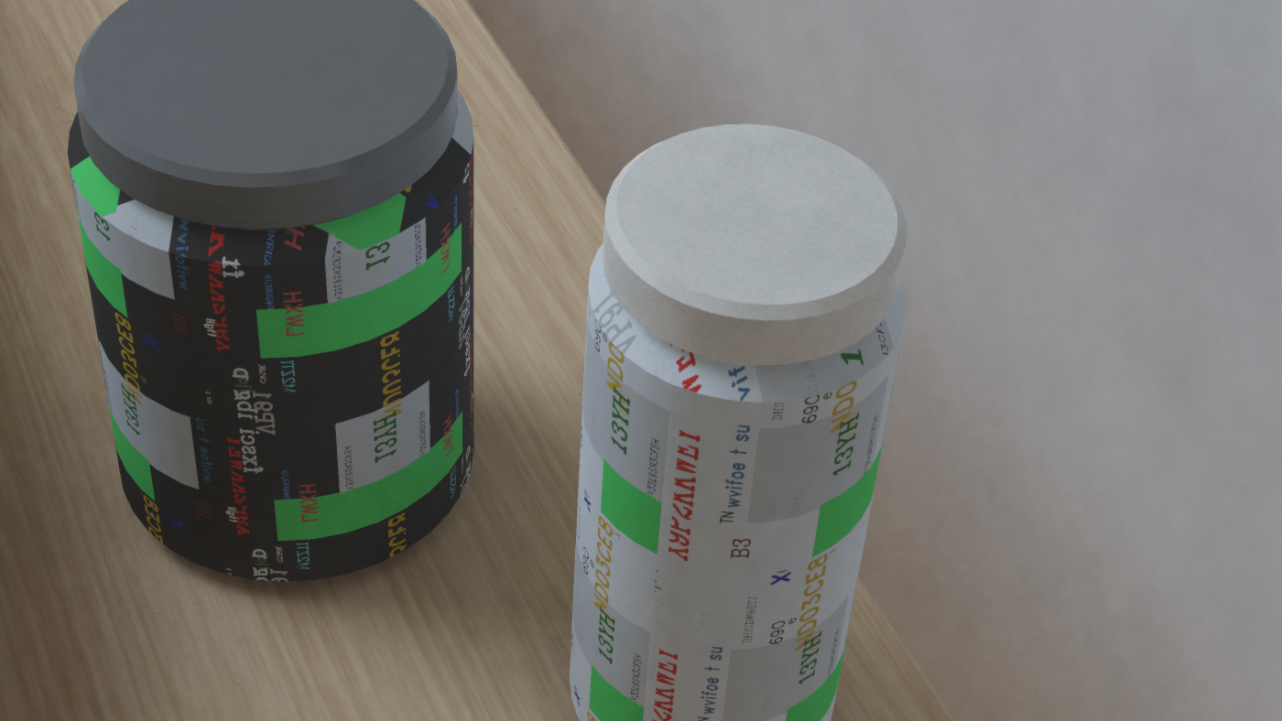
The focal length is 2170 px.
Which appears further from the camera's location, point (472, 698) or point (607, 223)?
point (472, 698)

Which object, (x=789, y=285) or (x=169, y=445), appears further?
(x=169, y=445)

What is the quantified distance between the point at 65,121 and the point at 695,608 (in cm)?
30.6

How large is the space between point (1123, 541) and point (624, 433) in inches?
15.60

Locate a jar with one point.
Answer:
(280,274)

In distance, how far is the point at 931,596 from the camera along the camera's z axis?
92.4 cm

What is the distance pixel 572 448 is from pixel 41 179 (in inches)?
7.33

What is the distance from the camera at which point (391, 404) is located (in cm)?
49.0

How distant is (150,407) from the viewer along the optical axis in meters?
0.489

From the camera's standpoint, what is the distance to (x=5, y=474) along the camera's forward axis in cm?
54.5

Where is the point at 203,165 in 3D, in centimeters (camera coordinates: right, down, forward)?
(-8.9, -4.0, 44.0)

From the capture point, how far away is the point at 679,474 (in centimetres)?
41.3

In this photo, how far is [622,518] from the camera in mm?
432

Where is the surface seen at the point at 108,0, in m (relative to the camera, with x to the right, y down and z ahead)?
(-0.171, -0.116, 0.696)

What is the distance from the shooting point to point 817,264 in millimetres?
394

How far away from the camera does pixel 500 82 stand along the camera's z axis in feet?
2.216

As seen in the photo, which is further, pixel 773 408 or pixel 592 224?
pixel 592 224

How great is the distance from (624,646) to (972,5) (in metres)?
0.385
